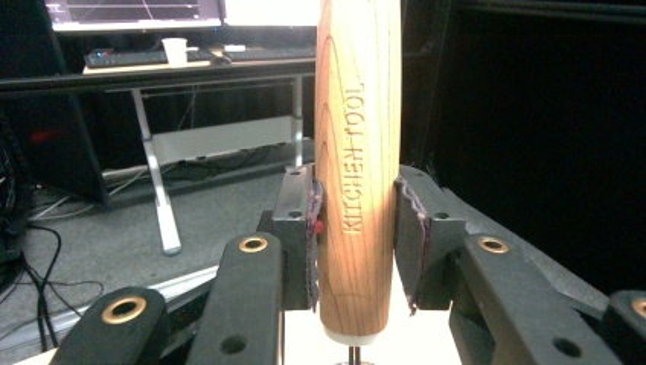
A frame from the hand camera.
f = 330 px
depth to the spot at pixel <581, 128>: 1111 millimetres
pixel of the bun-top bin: Not in this picture
